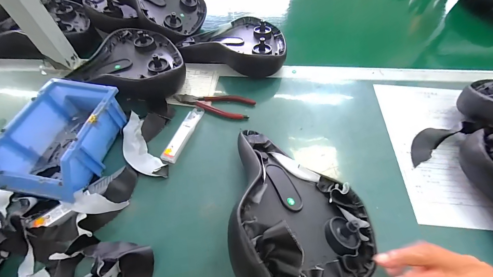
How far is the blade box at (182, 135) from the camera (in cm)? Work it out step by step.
Opposite edges: (199, 107), (166, 162)
Physical size ≈ 11.4 cm
Apparent size = √((199 - 166)² + (162 - 107)²) = 64 px
Focal length ≈ 230 px
Distance = focal length × physical size / apparent size = 230 × 11.4 / 64 = 41.0 cm
